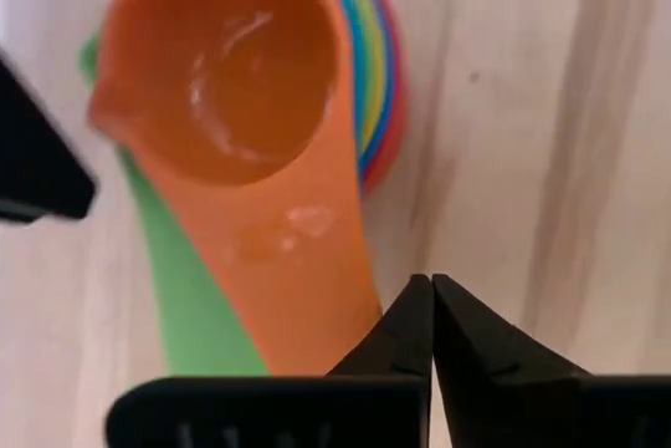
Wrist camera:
- With the camera turning rightward, would whatever is at the centre of the current view leave the shot later or earlier than the orange cup at (232, 87)?
- Later
- Suppose a light puff of air blows the orange cup at (232, 87) slightly toward the camera's right. Do the orange cup at (232, 87) and the orange handle at (369, 299) end up closer together or further apart?
- Closer together
